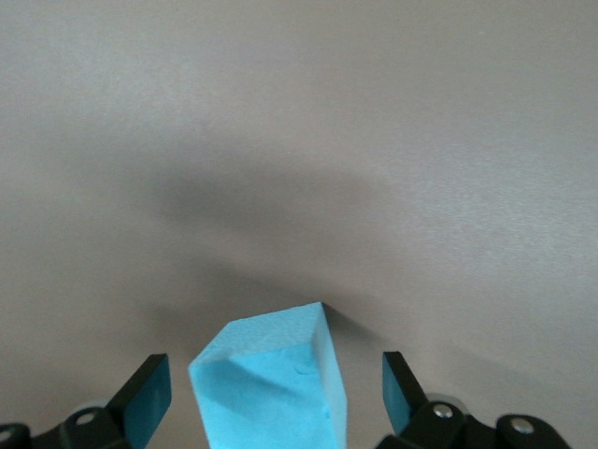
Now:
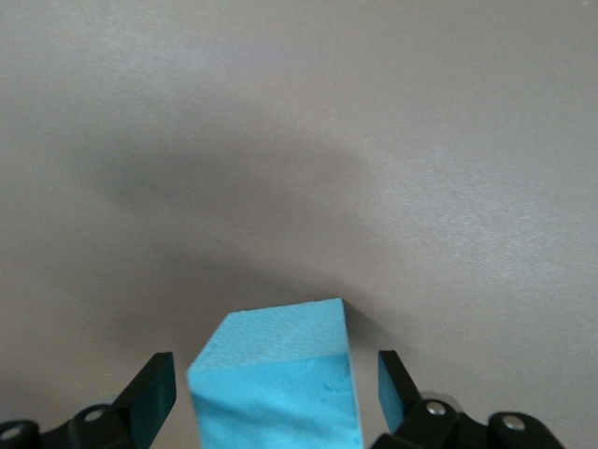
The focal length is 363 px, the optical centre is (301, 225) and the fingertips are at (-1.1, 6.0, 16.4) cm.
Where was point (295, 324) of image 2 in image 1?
[278, 324]
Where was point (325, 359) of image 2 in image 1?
[293, 348]
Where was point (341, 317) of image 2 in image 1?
[316, 316]
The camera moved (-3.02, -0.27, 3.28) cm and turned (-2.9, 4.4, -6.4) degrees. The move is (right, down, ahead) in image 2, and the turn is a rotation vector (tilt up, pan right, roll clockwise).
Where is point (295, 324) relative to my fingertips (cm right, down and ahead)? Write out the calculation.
In image 1: (278, 324)
Lens distortion: small
Corrected for the turn = (278, 324) rotated by (2.9, -4.4, 6.4) degrees = (240, 301)
Disparity in x = 240 - 295 = -55 px
Pixels from centre = 240 - 301 = -61 px
Depth = (focal length * move right - pixels from centre * move ahead) / disparity = (363 * (-3.02) - (-61) * 3.28) / (-55) = (-1096.26 - (-200.08)) / (-55) = -896.18 / (-55) = 16.3 cm
Right of the camera = (x - centre x) * depth / focal length = (295 - 301) * 16.3 / 363 = -0.3 cm
Down from the camera = (y - centre y) * depth / focal length = (324 - 225) * 16.3 / 363 = 4.4 cm
Offset = (right, down, depth) - fingertips = (-0.3, 4.4, 16.3) - (-1.1, 6.0, 16.4) = (0.8, -1.6, -0.1) cm
If I closed now, would that point be between the fingertips? maybe
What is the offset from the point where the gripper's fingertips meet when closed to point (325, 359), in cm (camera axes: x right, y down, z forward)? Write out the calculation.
In image 1: (293, 348)
Lens distortion: small
Corrected for the turn = (293, 348) rotated by (2.9, -4.4, 6.4) degrees = (253, 325)
Disparity in x = 253 - 325 = -72 px
Pixels from centre = 253 - 301 = -48 px
Depth = (focal length * move right - pixels from centre * move ahead) / disparity = (363 * (-3.02) - (-48) * 3.28) / (-72) = (-1096.26 - (-157.44)) / (-72) = -938.82 / (-72) = 13.0 cm
Right of the camera = (x - centre x) * depth / focal length = (325 - 301) * 13.0 / 363 = 0.9 cm
Down from the camera = (y - centre y) * depth / focal length = (359 - 225) * 13.0 / 363 = 4.8 cm
Offset = (right, down, depth) - fingertips = (0.9, 4.8, 13.0) - (-1.1, 6.0, 16.4) = (2.0, -1.2, -3.4) cm
If I closed now, would that point be between the fingertips? maybe
